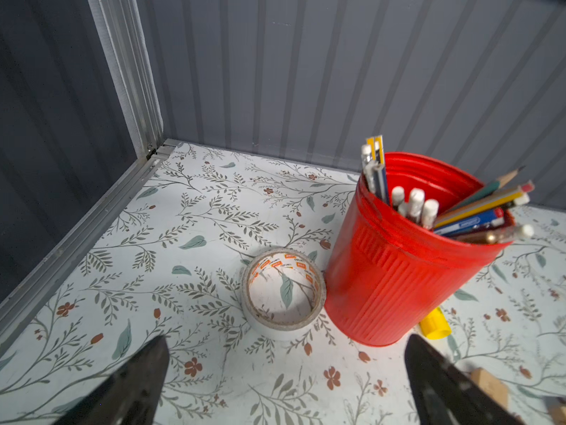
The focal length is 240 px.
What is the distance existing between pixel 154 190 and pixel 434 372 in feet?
1.256

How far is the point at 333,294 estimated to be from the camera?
0.246 meters

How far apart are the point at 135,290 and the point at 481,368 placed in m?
0.360

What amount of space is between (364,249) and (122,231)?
29.2 cm

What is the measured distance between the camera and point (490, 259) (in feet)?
0.516

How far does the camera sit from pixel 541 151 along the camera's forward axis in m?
0.435

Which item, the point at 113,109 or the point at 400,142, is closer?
the point at 113,109

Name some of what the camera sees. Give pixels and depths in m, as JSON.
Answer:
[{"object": "ribbed red pencil cup", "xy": [398, 272], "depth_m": 0.173}]

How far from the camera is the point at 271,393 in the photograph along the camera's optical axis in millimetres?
209

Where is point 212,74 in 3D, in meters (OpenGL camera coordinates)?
(-0.122, 0.223, -0.416)

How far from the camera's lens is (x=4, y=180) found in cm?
26.3

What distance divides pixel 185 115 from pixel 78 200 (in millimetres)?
226

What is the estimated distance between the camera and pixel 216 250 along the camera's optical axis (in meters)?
0.304

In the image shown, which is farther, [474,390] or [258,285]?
[258,285]

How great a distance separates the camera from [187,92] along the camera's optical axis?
440mm

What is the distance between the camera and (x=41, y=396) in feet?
0.625

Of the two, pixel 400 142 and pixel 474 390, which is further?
pixel 400 142

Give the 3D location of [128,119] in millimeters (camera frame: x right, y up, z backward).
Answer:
(-281, 158, -438)
